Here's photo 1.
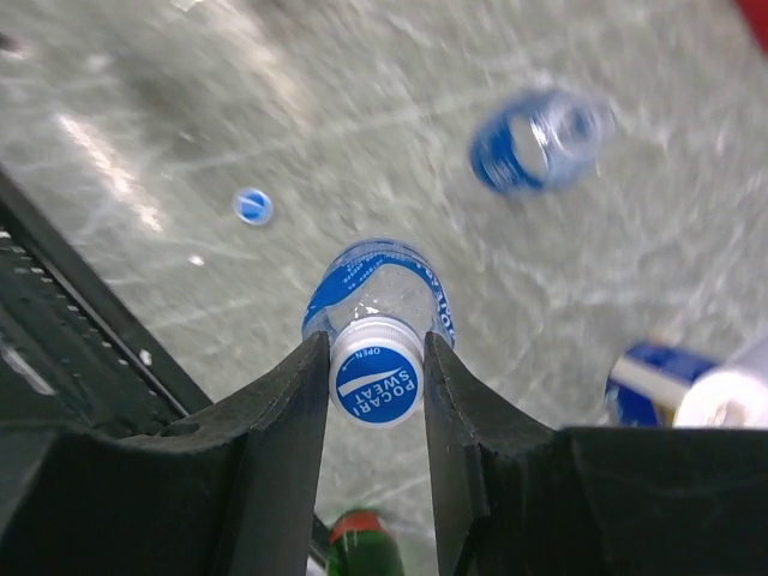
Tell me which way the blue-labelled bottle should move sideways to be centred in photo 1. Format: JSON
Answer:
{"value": "left"}
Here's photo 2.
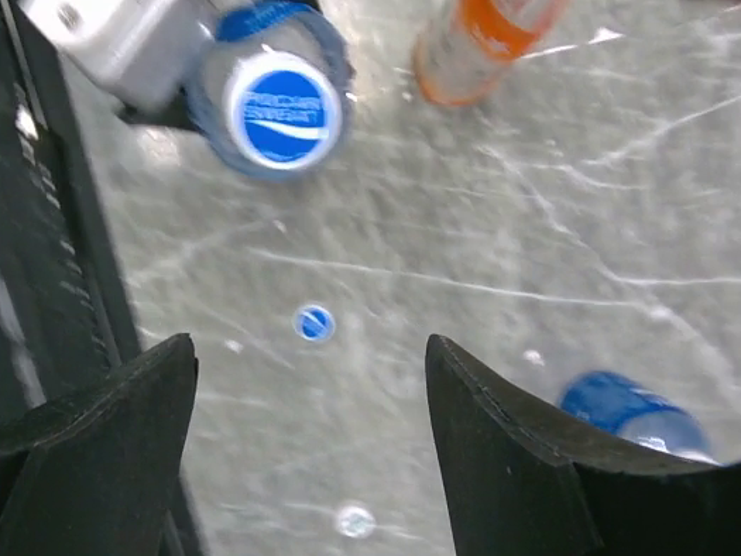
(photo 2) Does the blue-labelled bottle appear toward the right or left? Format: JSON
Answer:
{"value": "right"}
